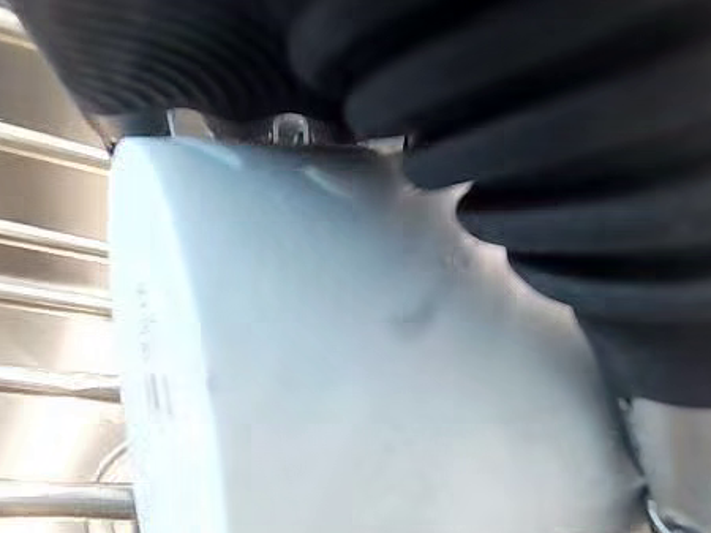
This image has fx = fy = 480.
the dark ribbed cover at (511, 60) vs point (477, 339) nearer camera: The dark ribbed cover at (511, 60).
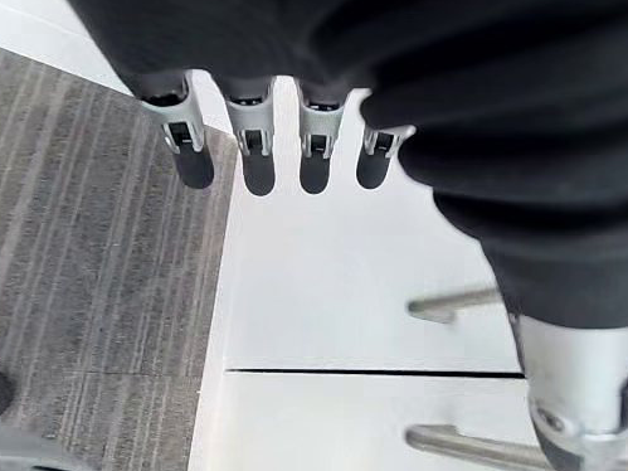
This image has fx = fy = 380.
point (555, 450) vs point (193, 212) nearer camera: Point (555, 450).
